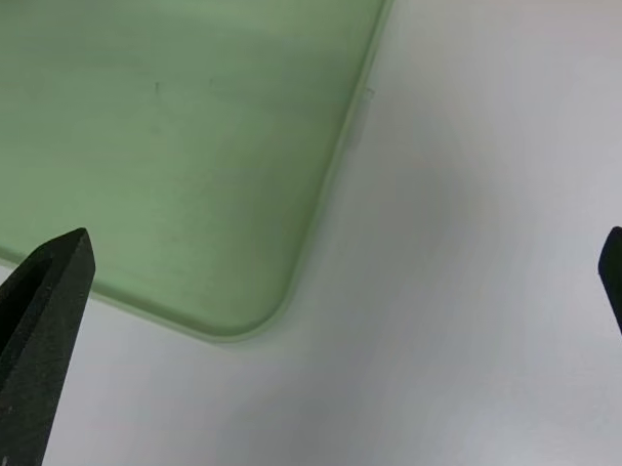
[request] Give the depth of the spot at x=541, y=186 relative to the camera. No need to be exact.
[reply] ~31 centimeters
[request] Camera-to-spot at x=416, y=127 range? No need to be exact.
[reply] ~32 centimeters
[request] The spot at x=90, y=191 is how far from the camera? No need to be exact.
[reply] ~35 centimeters
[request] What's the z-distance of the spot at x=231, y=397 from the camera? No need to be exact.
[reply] ~32 centimeters
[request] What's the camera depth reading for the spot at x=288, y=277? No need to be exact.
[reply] ~32 centimeters
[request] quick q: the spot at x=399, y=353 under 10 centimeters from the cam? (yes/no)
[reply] no
